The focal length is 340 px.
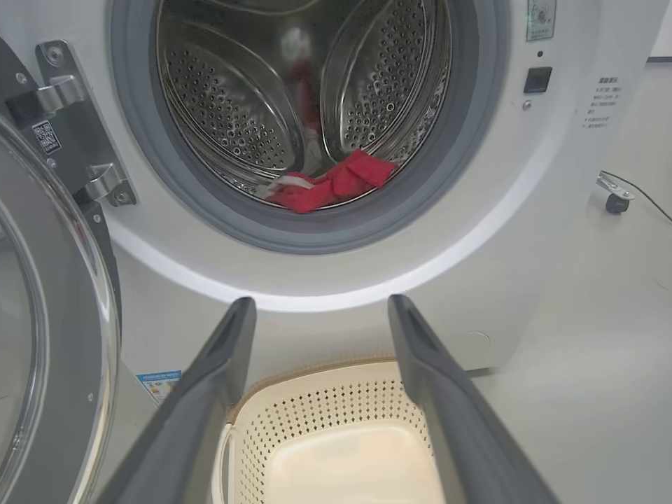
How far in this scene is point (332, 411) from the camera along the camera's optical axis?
18.61 inches

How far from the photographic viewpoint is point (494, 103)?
0.302 metres

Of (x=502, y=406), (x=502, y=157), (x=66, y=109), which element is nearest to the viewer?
(x=66, y=109)

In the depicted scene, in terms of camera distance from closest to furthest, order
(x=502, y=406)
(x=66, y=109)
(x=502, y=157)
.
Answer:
(x=66, y=109) < (x=502, y=157) < (x=502, y=406)

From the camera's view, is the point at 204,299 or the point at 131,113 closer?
the point at 131,113

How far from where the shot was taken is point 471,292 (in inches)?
16.72

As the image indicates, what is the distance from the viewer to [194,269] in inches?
14.10

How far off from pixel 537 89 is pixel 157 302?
1.397ft

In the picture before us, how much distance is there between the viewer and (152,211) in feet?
1.043

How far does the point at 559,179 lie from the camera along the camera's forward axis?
1.084 ft

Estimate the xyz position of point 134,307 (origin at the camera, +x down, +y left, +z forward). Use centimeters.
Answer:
(6.5, 23.7, 38.2)

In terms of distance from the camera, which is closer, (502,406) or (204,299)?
(204,299)

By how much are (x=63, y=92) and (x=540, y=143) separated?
1.259ft

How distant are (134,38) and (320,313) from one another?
320 mm

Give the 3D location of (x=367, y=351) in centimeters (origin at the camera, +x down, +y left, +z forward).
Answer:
(14.1, -4.5, 47.9)

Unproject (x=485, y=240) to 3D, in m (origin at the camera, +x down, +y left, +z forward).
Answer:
(-0.012, -0.161, 0.376)

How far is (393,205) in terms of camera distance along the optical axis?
36.3cm

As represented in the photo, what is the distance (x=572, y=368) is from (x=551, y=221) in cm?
46.4

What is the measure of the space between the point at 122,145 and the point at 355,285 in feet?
0.906

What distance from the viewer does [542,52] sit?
0.270 metres

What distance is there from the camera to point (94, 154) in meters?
0.265

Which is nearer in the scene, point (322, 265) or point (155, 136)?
point (155, 136)

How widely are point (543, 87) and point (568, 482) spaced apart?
555 millimetres
